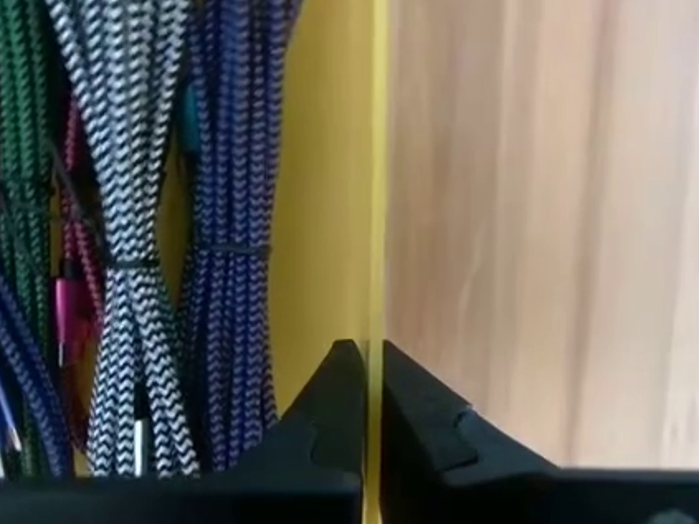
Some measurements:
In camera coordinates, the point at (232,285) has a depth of 11.2 cm.
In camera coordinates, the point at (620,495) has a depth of 3.6 cm.
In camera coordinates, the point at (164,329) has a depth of 10.4 cm.
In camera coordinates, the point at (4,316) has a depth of 10.8 cm.
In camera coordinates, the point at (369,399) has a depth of 8.5 cm.
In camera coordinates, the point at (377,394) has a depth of 8.5 cm.
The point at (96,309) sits 11.4 cm from the camera.
